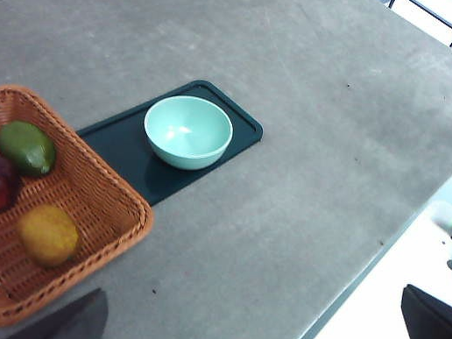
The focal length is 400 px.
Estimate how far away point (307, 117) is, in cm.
70.0
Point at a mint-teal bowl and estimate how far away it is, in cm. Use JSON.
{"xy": [189, 131], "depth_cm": 60.5}
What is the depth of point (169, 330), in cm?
44.0
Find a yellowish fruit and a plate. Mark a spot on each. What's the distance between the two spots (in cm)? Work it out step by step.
Yellowish fruit: at (26, 148), depth ≈ 46.9 cm
Plate: at (118, 145), depth ≈ 57.5 cm
Difference in the image plane ≈ 7.3 cm
Depth difference = 57.5 − 46.9 = 10.6 cm
Total distance = √(difference in the image plane² + depth difference²) = √(7.3² + 10.6²) = 12.9 cm
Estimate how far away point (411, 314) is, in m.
0.115
